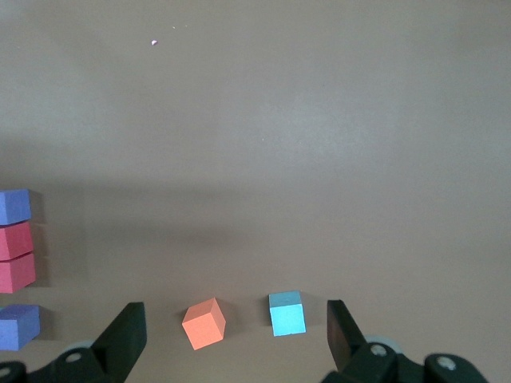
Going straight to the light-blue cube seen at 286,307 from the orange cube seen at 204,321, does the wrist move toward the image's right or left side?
Right
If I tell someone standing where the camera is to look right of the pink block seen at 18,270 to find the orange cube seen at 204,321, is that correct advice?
Yes
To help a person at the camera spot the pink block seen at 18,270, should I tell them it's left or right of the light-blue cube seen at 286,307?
Left
